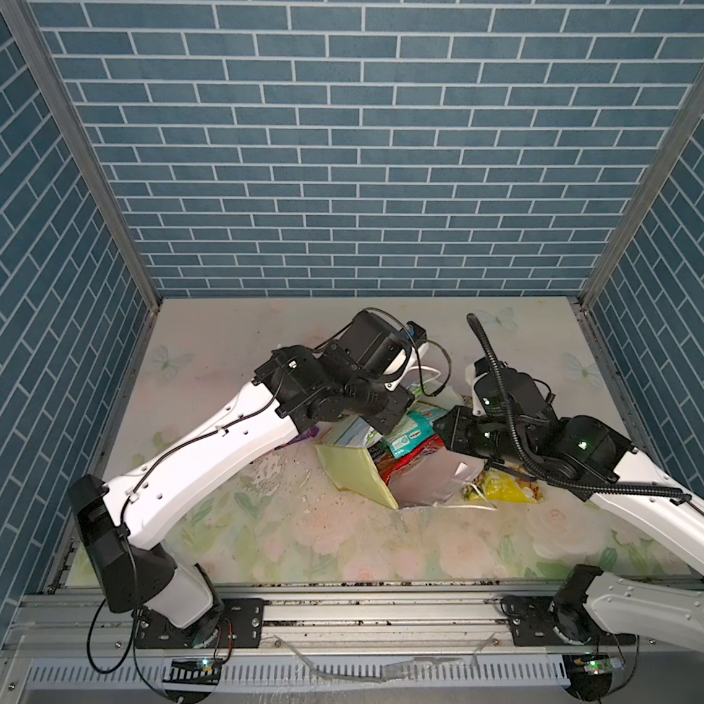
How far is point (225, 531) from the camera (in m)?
0.856
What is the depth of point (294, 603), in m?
0.788
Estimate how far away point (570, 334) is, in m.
1.185
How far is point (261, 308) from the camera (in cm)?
123.5
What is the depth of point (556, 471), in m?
0.498
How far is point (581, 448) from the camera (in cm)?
49.8
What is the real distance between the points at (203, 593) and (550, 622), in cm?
55.9
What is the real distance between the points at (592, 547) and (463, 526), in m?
0.235
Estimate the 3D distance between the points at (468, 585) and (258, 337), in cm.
72.0
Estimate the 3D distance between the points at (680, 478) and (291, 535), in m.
0.789
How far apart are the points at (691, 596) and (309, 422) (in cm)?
49.9
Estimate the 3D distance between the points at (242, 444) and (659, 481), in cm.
42.8
